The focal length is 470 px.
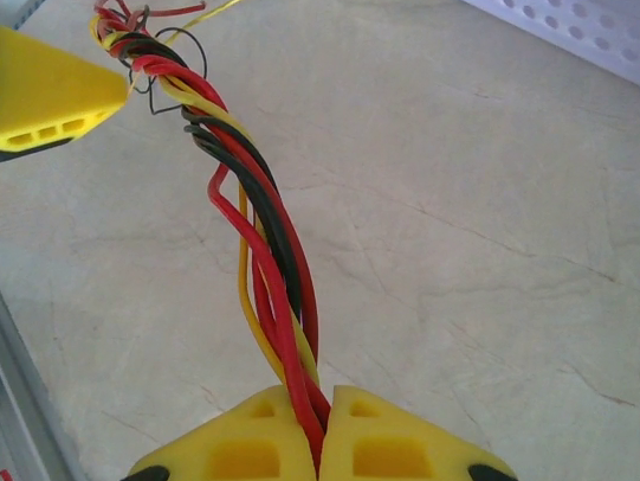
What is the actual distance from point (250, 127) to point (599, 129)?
0.218 metres

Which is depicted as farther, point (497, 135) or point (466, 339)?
point (497, 135)

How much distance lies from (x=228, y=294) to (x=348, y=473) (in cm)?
23.5

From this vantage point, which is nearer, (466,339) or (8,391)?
(466,339)

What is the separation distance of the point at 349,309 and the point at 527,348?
0.296 feet

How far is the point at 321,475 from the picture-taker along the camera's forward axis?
6.2cm

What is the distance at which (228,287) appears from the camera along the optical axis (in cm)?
29.1

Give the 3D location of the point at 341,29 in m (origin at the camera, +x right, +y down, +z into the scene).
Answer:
(0.016, -0.154, 0.338)

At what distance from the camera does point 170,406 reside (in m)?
0.275

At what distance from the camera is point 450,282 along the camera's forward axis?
0.243 m

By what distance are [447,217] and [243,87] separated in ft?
0.630

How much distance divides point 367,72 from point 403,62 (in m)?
0.025

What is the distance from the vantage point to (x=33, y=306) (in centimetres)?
35.0

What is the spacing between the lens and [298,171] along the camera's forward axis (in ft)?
1.001

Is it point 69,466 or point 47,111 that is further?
point 69,466

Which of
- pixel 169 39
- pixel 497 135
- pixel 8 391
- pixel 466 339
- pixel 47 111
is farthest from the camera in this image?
pixel 169 39

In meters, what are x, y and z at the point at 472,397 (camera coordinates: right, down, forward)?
(0.072, 0.074, 0.220)

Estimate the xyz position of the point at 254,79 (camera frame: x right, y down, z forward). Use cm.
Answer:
(-4.9, -12.2, 35.2)

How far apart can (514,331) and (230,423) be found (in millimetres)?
183

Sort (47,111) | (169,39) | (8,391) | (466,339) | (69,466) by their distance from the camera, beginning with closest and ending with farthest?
(47,111) < (466,339) < (69,466) < (8,391) < (169,39)

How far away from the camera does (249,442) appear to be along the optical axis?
7.2cm

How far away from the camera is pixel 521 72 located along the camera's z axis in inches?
10.72

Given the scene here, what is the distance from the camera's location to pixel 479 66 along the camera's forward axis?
284 mm
